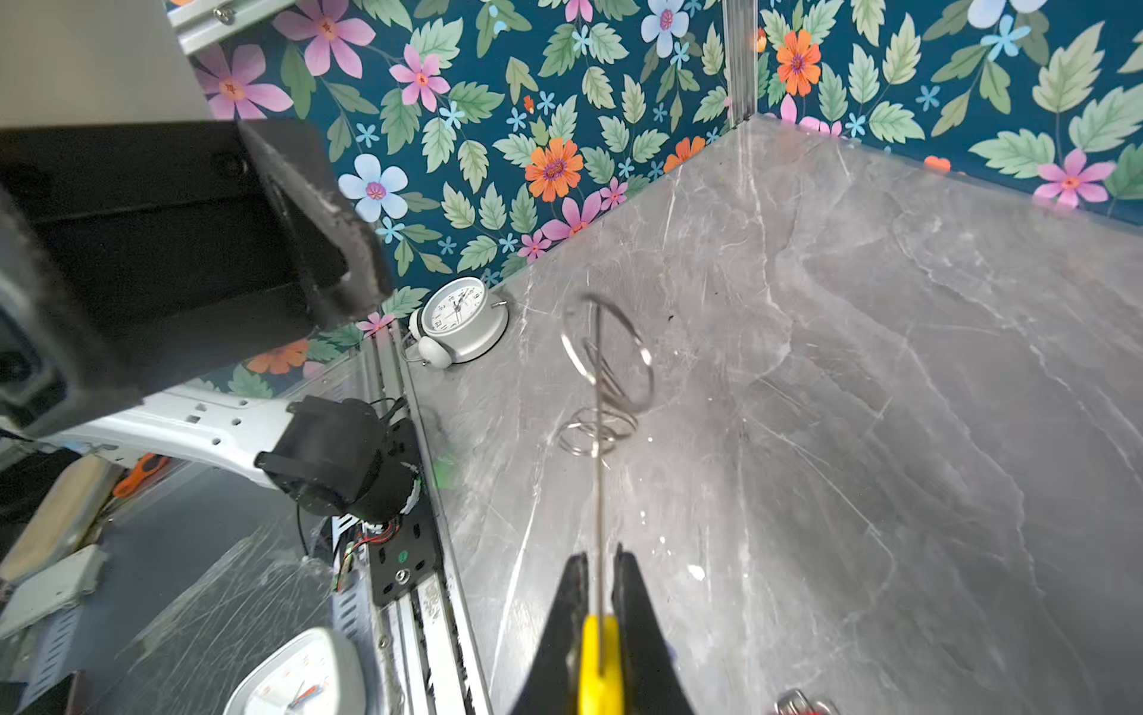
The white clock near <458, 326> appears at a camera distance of 534 millimetres.
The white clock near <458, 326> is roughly 122 millimetres across.
